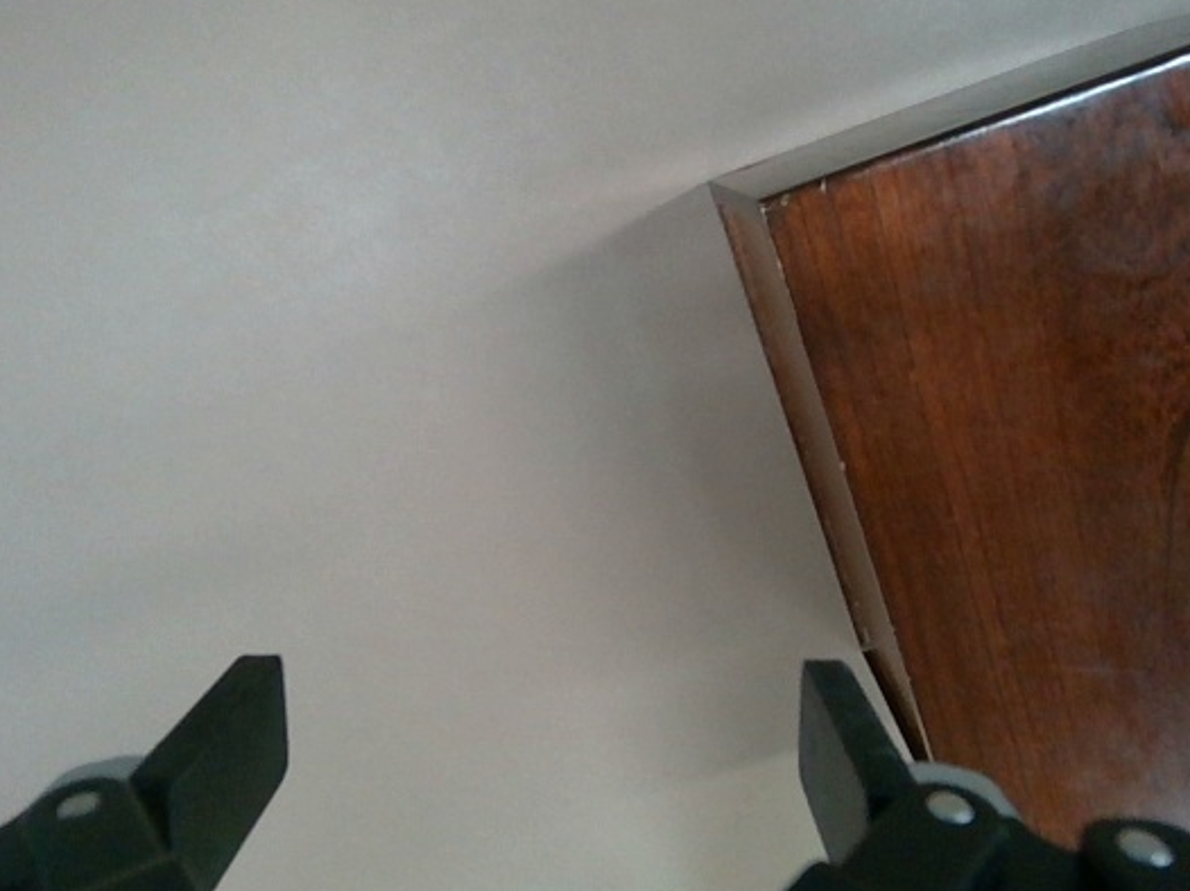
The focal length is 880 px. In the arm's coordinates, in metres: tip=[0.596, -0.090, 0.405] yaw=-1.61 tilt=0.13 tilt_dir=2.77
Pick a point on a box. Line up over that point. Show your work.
Box: at (1066, 478)
Where the gripper would land: (608, 334)
Offset right in the image ~ 0.193 m
Offset up in the image ~ -0.026 m
Image right, in the arm's axes = (cos(yaw), sin(yaw)) = (cos(-1.61), sin(-1.61)) = (-0.039, -0.999)
Image up, in the arm's axes = (-sin(yaw), cos(yaw)) = (0.999, -0.039)
Move = offset right * image right + offset up * image up = 0.193 * (-0.039, -0.999) + (-0.026) * (0.999, -0.039) = (-0.034, -0.192) m
New position = tip + move = (0.596, -0.090) + (-0.034, -0.192) = (0.562, -0.282) m
Distance to move = sqrt((-0.034)**2 + (-0.192)**2) = 0.195 m
Lined up before moving (within 0.02 m)? 0.195 >= 0.02, so no
